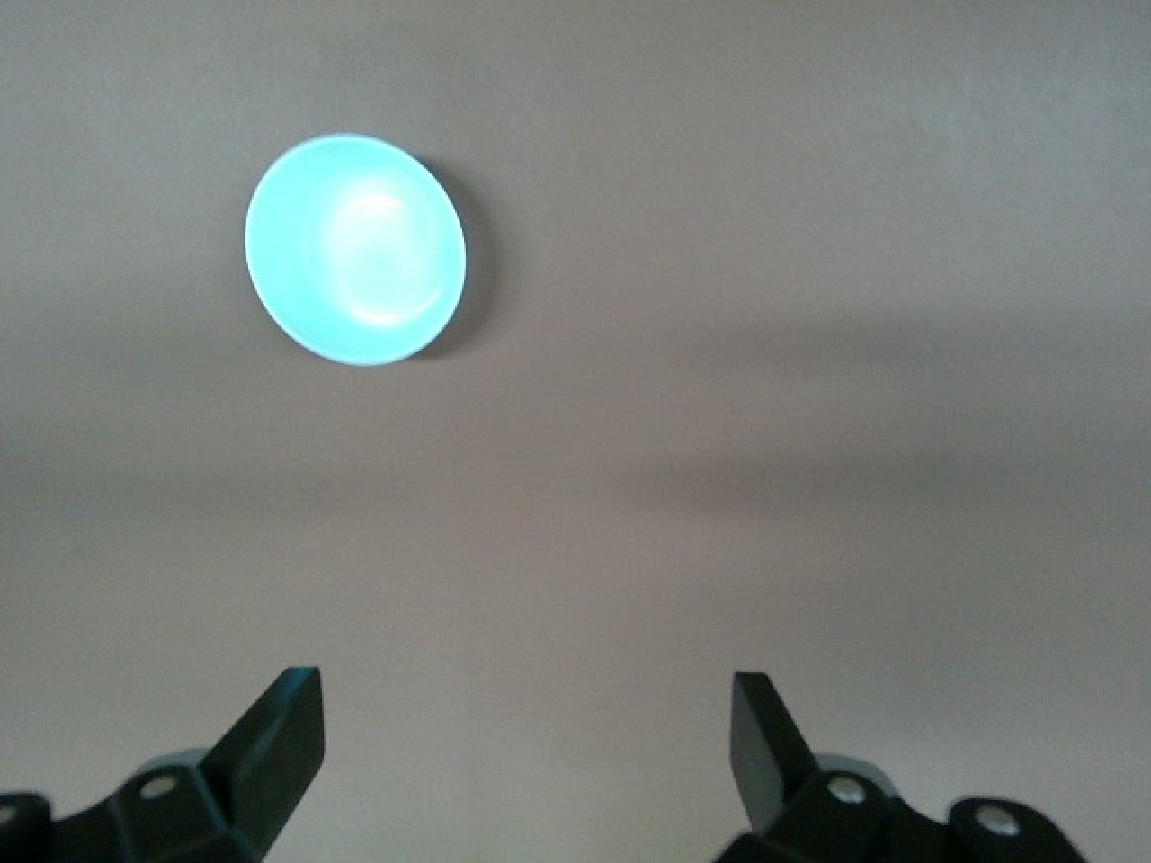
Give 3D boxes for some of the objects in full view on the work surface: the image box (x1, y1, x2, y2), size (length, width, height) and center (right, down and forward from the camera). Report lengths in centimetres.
1. light turquoise bowl: [245, 135, 466, 365], [12.0, 11.6, 3.7], [-12.0, -10.2, 39.8] cm

